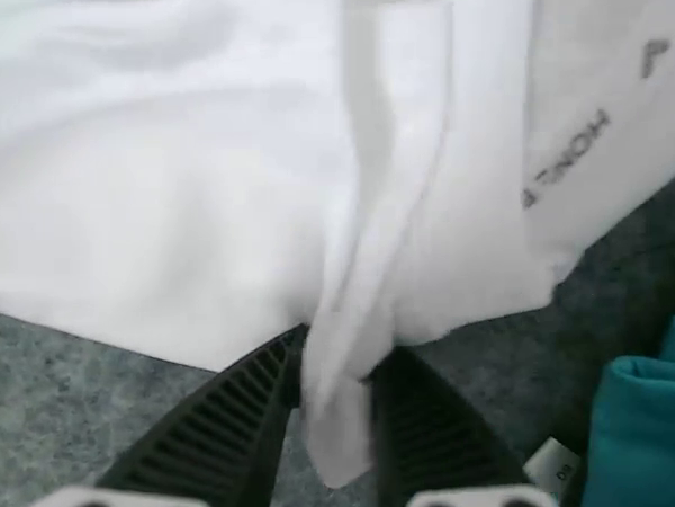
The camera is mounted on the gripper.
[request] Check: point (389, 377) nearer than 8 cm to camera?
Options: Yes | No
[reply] No
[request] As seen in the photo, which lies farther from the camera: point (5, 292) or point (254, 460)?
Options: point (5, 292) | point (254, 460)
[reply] point (5, 292)
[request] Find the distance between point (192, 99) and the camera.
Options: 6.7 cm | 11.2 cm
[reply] 11.2 cm
